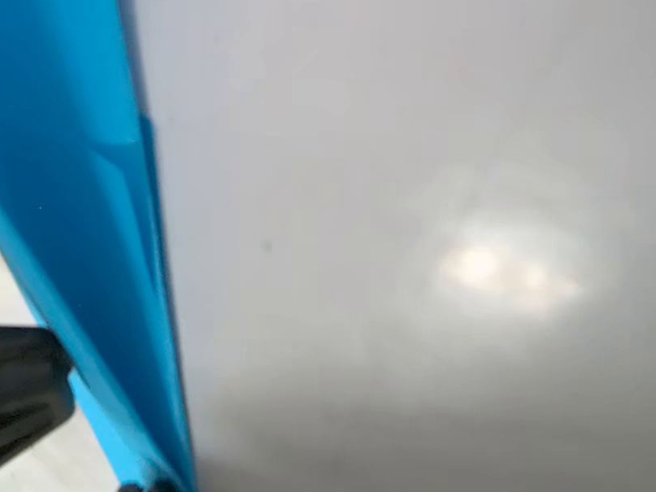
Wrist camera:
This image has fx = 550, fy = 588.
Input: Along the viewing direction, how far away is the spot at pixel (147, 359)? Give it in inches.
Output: Its depth is about 3.0 inches.
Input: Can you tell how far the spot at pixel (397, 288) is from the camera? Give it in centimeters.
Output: Roughly 5.1 centimeters from the viewpoint.
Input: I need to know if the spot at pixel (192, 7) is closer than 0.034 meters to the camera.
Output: No
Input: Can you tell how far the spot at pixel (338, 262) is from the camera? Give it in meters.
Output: The depth is 0.053 meters.
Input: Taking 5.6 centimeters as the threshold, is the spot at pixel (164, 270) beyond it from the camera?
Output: Yes
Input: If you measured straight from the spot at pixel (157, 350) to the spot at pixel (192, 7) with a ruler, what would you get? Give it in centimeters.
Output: Roughly 4.5 centimeters.
